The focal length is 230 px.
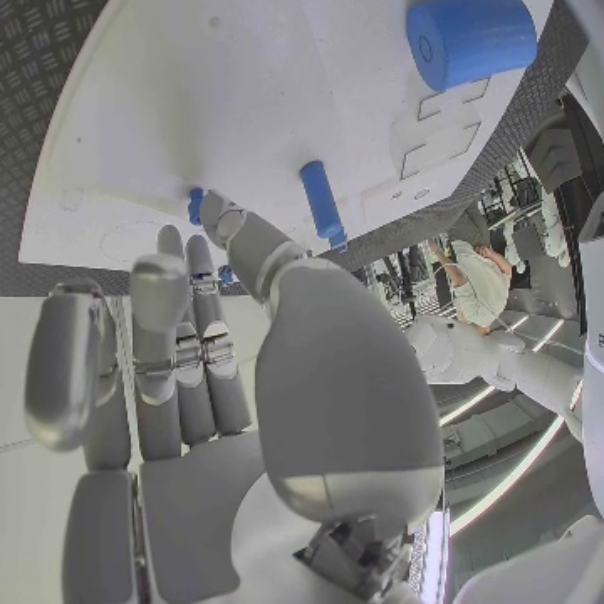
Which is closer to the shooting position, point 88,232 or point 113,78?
point 113,78

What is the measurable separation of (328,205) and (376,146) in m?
0.069

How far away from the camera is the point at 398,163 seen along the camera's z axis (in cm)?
16.3

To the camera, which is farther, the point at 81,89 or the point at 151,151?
the point at 151,151

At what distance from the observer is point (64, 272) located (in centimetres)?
13.1

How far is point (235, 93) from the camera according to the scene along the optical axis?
8.2 cm

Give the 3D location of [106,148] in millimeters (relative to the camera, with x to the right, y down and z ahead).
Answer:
(-89, -60, 70)

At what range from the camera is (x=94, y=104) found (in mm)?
50

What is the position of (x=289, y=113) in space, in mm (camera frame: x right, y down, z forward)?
(-3, -81, 105)

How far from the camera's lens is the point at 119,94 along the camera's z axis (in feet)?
0.178

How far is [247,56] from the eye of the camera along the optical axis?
6.9 cm

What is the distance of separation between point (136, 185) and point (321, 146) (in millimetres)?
119

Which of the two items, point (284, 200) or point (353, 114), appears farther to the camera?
point (284, 200)

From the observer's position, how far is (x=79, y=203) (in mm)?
85

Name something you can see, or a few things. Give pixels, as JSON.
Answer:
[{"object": "small blue peg", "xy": [197, 207]}]

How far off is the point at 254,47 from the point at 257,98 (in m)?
0.023

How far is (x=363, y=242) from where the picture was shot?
45.3 centimetres

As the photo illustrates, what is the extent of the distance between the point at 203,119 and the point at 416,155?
0.487 feet
